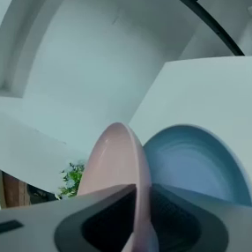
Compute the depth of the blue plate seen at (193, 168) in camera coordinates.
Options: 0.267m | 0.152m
0.152m
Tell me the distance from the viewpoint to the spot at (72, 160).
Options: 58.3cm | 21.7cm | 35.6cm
58.3cm
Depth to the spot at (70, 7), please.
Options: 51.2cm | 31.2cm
51.2cm
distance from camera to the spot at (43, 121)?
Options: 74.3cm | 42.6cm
74.3cm
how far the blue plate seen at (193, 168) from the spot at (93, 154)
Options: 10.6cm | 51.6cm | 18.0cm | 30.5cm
18.0cm
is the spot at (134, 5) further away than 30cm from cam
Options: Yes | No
Yes
